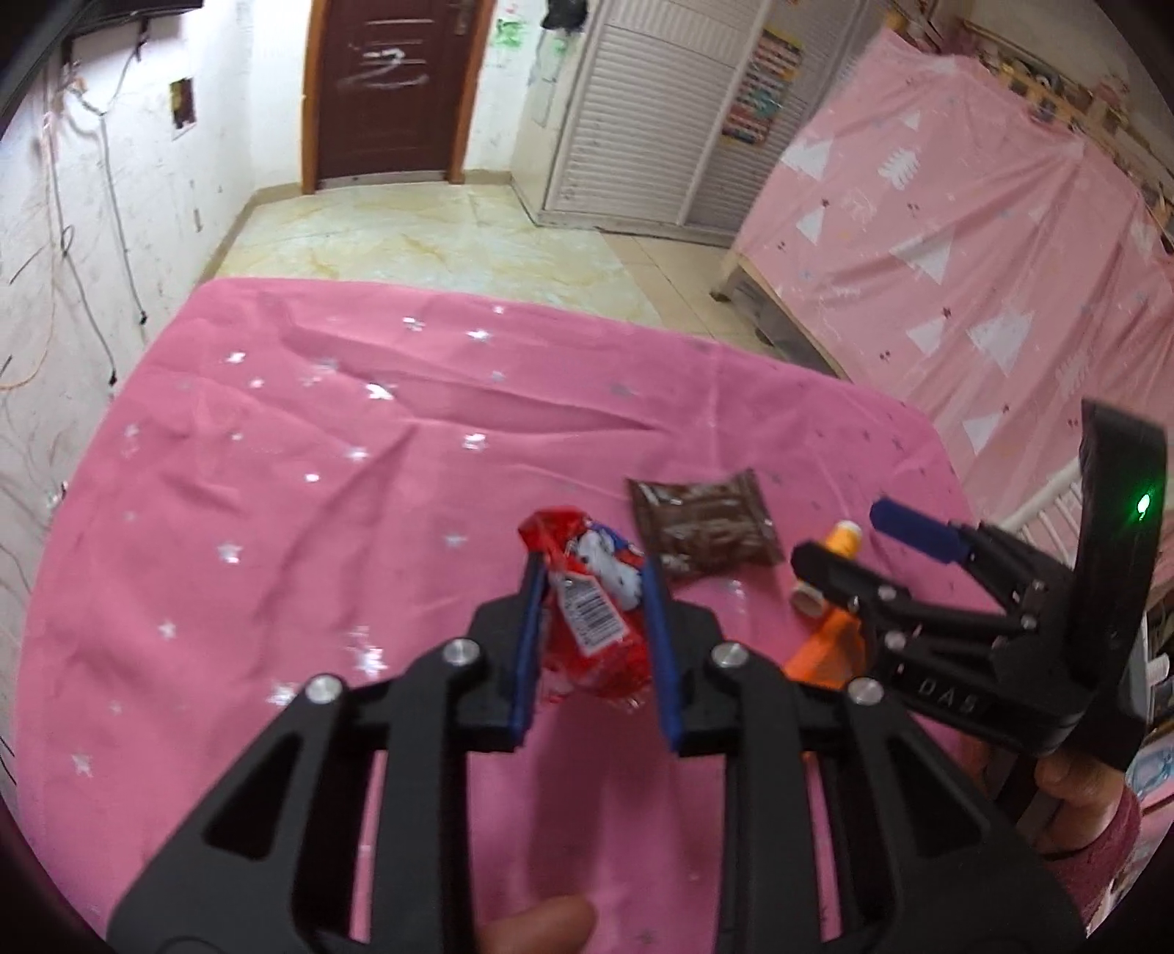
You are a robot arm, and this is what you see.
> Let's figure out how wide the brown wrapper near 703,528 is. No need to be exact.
about 4 cm
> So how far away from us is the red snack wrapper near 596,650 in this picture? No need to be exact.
about 10 cm
